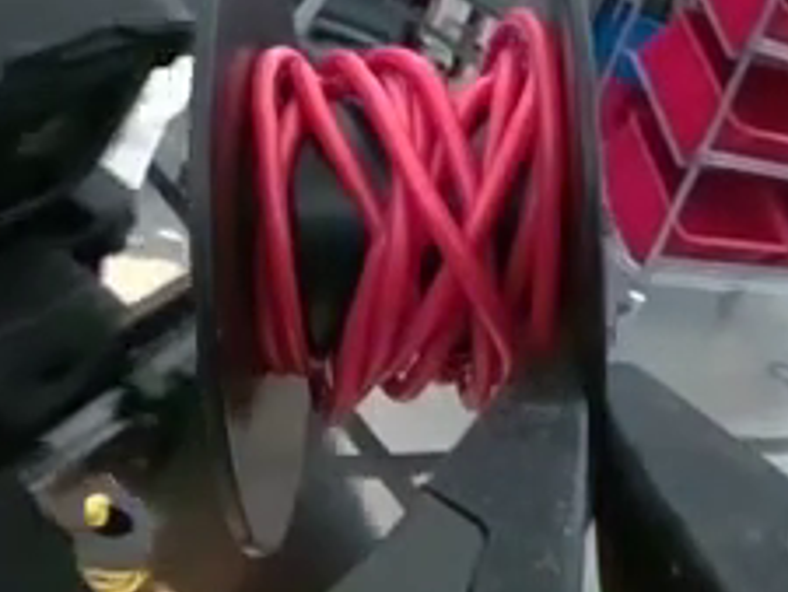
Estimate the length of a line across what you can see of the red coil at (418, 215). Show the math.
Actual span ≈ 3.0 cm
Opposite edges: (260, 215), (562, 215)
Apparent span = 562 - 260 = 302 px
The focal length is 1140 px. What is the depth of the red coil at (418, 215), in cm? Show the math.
Distance from the camera = focal length · actual span / apparent span = 1140 · 3.0 / 302 = 11.3 cm
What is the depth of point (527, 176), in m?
0.115
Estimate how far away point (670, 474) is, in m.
0.080
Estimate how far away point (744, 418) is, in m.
3.011
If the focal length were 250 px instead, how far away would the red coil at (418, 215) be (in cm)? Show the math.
Distance from the camera = focal length · actual span / apparent span = 250 · 3.0 / 302 = 2.5 cm
